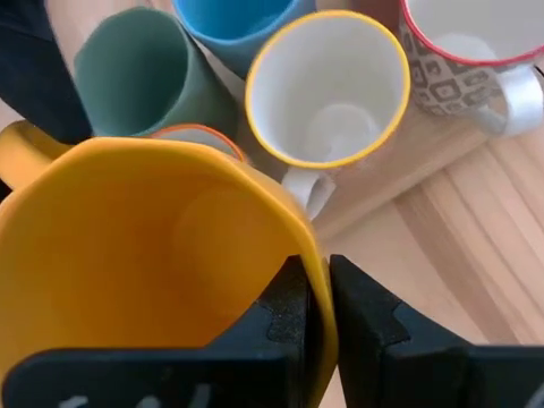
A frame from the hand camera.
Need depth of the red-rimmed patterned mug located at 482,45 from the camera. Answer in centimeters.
Depth: 18.6 cm.

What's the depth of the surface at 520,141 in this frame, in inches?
About 11.6 in.

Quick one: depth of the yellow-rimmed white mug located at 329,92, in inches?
I'd estimate 10.5 in.

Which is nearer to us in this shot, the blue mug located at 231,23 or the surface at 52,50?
The closer one is the surface at 52,50.

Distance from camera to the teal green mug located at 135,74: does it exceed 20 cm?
yep

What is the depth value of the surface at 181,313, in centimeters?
Maybe 14.7 cm.

